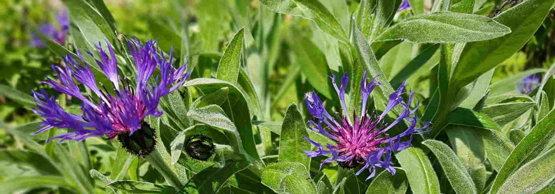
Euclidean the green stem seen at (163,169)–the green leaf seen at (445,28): 0.132 m
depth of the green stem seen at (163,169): 0.299 m
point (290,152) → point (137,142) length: 0.073 m
